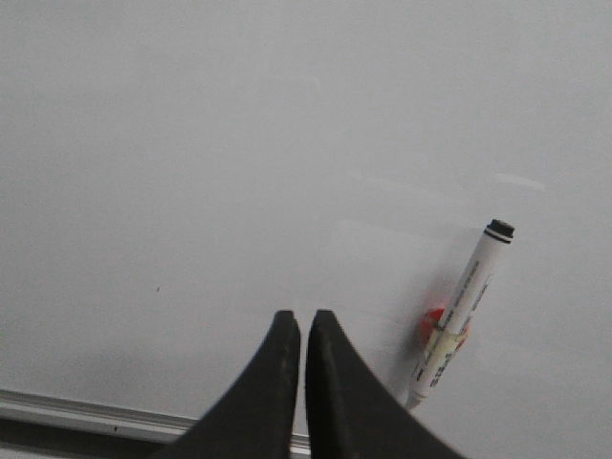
| lens-to-point at (363, 65) distance | 25 cm. |
| the point at (480, 303) distance from lens | 29 cm. |
| the point at (353, 42) depth value | 25 cm. |
| the point at (528, 79) vs the point at (381, 353) nearer | The point at (528, 79). |
| lens-to-point at (308, 288) distance | 28 cm. |
| the point at (381, 353) distance from the point at (480, 303) | 7 cm. |
